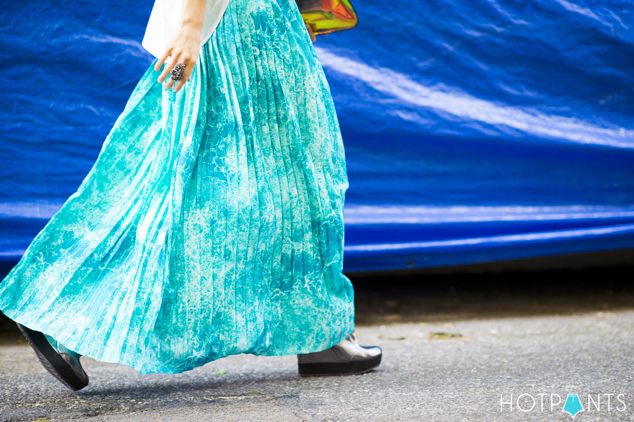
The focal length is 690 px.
the silver metallic platform shoe at x=340, y=359 z distance from camera:
2.0 m
nearer item, pixel x=409, y=5 vs the black platform sole at x=338, y=367:
the black platform sole at x=338, y=367
pixel x=79, y=321 depth from viewpoint:
1.8 m
range the silver metallic platform shoe at x=340, y=359 to pixel x=141, y=131:
0.9 m
pixel x=141, y=131 depth value:
2.0 m
